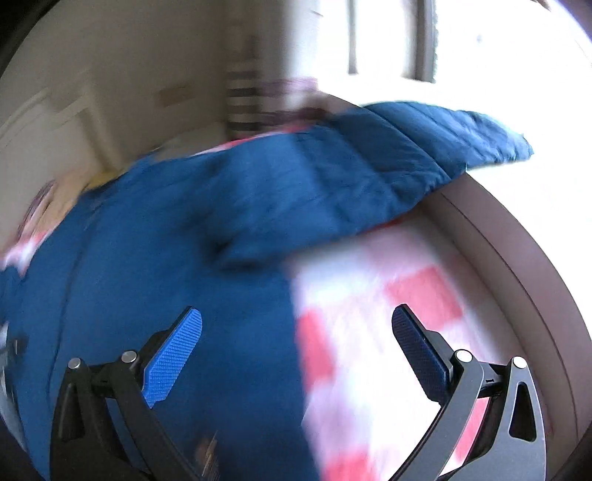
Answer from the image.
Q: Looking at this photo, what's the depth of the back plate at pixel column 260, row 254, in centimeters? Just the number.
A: Can't see any back plate.
